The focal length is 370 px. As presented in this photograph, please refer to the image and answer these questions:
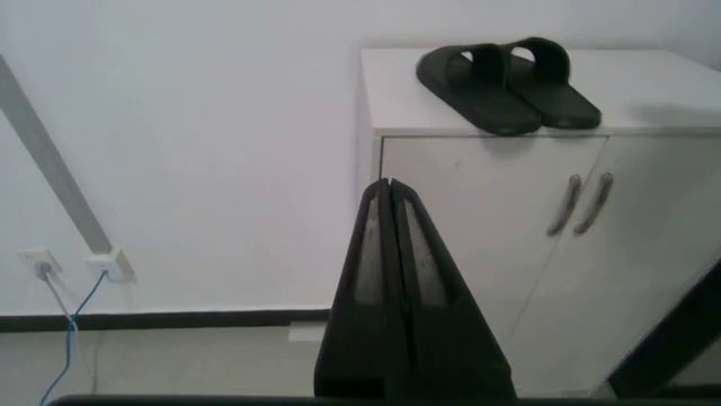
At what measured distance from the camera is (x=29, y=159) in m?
0.71

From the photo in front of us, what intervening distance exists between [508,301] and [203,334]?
85.7cm

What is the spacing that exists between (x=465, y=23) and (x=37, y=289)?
1.20 metres

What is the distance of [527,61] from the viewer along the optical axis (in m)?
0.53

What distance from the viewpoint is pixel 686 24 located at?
0.67 metres

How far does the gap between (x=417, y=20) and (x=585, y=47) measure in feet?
1.07

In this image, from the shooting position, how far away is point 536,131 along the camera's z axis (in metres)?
0.41

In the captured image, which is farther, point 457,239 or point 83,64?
point 83,64

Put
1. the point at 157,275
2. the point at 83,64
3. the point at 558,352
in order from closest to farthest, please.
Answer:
the point at 83,64, the point at 558,352, the point at 157,275

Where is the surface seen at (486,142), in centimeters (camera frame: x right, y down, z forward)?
(14.7, -7.4, 41.4)

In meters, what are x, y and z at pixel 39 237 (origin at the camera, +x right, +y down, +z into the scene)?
(-0.734, 0.069, 0.838)

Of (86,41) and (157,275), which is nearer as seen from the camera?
(86,41)

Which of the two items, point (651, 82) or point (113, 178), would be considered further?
point (113, 178)

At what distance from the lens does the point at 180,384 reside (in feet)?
3.18

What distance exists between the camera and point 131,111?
67.6 cm

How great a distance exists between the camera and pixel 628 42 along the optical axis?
67.6 centimetres

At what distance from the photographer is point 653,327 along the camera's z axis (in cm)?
69.8

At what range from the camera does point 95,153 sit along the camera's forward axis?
0.72m

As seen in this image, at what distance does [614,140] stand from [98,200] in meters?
0.94

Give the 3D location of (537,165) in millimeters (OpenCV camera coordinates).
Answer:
(220, -52, 441)

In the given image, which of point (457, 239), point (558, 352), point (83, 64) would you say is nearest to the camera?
point (457, 239)

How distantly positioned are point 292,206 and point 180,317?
1.689 feet

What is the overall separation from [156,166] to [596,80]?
809 mm
